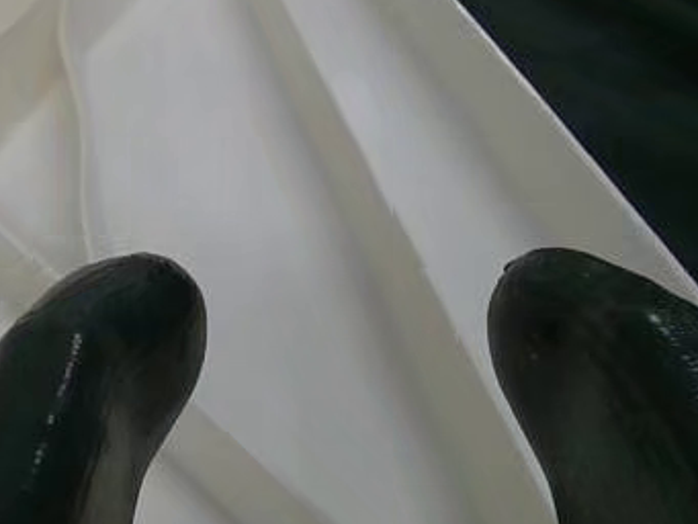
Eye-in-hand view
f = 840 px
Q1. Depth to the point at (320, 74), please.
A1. 230 millimetres

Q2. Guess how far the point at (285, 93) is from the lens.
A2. 239 millimetres

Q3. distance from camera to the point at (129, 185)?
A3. 212 millimetres

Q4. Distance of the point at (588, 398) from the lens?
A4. 80 millimetres

